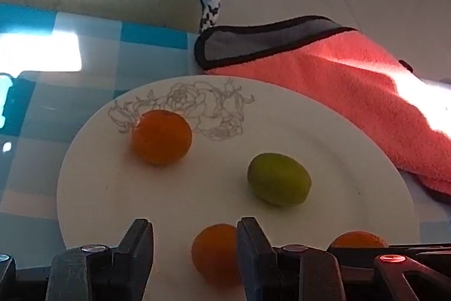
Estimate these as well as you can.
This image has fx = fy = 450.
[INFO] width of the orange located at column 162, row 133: 3.3 centimeters
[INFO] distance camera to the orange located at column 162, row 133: 24.7 centimeters
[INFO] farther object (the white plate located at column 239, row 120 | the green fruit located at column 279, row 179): the white plate
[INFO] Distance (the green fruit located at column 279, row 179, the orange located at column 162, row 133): 6.9 centimeters
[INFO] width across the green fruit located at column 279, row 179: 3.6 centimeters
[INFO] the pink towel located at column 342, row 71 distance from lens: 33.5 centimeters
